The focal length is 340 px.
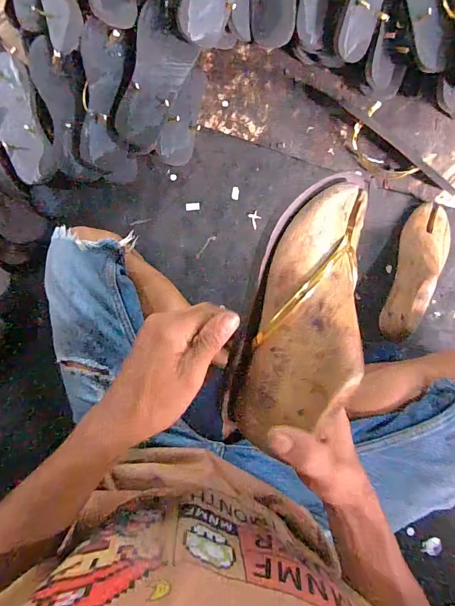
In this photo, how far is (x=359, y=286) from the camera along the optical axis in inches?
23.28

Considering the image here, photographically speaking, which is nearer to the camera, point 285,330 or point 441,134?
point 285,330

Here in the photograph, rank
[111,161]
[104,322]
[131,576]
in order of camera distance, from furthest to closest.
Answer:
1. [111,161]
2. [104,322]
3. [131,576]

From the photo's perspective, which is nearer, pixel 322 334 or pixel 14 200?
pixel 322 334

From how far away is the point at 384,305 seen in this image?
1.853 feet

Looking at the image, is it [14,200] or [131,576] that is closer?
[131,576]

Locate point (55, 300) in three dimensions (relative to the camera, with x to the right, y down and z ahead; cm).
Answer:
(-23.9, -0.8, 50.1)

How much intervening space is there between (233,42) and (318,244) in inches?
23.98

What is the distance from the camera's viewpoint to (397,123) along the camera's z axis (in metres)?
0.591

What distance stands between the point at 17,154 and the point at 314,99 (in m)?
0.532

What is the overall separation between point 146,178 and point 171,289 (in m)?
0.212

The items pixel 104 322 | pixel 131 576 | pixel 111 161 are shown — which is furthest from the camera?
pixel 111 161

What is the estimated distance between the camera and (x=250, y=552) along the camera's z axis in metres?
0.311

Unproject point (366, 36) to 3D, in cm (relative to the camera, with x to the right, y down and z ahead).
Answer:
(22.7, -43.7, 49.9)

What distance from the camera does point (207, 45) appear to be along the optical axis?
0.503 metres

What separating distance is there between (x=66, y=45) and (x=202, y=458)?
65.7 cm

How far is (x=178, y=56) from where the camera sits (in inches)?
21.14

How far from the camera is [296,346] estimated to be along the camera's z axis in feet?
0.925

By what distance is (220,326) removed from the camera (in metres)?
0.297

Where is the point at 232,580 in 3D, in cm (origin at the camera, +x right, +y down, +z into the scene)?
(0.6, 19.6, 27.4)

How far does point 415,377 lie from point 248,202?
385 mm

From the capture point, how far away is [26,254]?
625 millimetres

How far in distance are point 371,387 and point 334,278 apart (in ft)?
0.895
